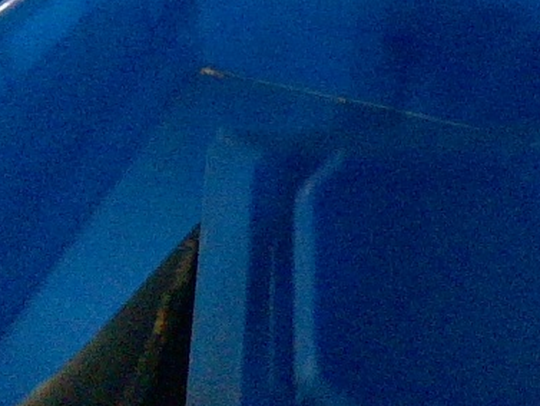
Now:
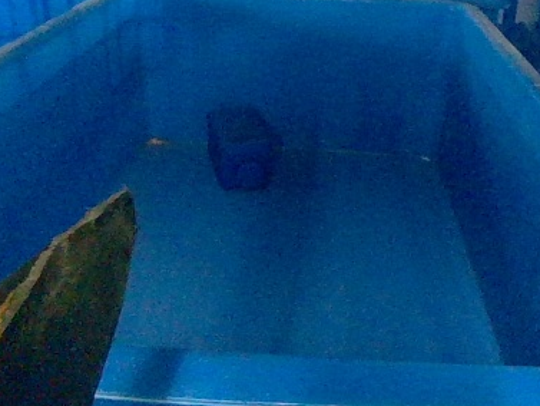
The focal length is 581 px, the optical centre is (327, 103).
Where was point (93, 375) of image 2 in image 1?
on the gripper
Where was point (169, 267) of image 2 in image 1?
hidden
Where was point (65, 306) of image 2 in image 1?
on the gripper
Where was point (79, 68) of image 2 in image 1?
[102, 16]
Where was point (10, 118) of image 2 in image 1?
out of view
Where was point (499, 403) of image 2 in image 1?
out of view
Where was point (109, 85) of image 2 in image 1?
[148, 23]
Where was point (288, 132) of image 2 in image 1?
[364, 87]
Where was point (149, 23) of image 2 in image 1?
out of view
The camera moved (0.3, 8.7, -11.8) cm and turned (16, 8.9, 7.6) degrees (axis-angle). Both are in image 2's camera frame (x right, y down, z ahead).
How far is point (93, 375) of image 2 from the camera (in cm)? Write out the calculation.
Same point in image 1: it moves with the camera, so can't triangulate
Estimated depth: about 8.8 cm
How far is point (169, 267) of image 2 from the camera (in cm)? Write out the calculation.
Same point in image 1: hidden, so can't triangulate
Estimated depth: about 41.2 cm
